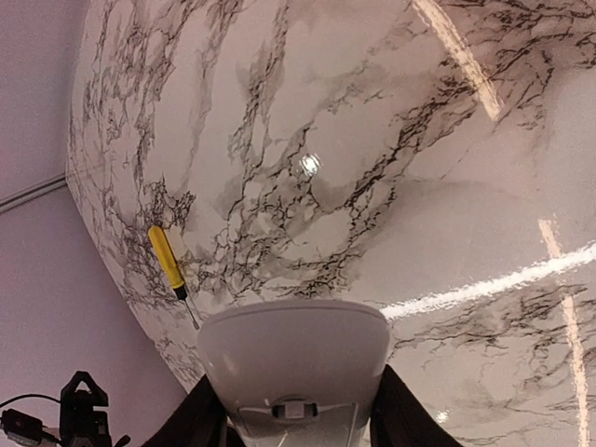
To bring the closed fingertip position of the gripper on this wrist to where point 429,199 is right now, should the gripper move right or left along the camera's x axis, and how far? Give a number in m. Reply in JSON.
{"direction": "right", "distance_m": 0.070}

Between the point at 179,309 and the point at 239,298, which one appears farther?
the point at 179,309

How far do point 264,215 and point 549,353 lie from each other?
0.221 metres

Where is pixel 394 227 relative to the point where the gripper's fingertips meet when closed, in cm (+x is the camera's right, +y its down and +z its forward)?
(5.7, -4.7, 8.3)

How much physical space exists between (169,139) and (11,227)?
0.706 meters

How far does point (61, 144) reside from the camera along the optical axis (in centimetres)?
61.0

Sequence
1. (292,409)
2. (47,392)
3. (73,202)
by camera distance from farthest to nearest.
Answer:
1. (73,202)
2. (47,392)
3. (292,409)

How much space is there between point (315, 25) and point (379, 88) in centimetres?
5.2

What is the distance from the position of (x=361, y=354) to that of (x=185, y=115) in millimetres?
249

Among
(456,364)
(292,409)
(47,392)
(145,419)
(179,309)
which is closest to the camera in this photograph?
(292,409)

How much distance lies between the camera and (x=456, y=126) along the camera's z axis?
0.133 meters

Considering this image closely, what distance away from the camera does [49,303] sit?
2.062 ft

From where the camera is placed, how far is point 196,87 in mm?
235

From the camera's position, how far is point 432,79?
0.131 m

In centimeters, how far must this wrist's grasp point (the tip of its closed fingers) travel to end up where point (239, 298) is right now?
23.3

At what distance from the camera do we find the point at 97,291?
2.345ft

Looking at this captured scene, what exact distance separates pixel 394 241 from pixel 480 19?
0.421ft

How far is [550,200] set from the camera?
0.378 ft

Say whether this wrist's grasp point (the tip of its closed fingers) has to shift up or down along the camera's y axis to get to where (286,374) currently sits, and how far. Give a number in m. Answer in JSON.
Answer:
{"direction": "up", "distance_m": 0.017}

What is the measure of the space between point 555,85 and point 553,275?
92 mm

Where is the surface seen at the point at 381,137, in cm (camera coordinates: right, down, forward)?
(4.8, -4.4, 16.1)

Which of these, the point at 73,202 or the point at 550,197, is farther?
the point at 73,202

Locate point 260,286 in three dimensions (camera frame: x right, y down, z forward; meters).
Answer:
(-0.027, 0.059, 0.285)

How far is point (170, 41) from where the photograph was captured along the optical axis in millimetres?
233

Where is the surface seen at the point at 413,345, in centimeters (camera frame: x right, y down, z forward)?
(8.5, 8.6, 19.9)

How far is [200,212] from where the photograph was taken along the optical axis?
0.301 meters

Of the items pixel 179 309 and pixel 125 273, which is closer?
pixel 179 309
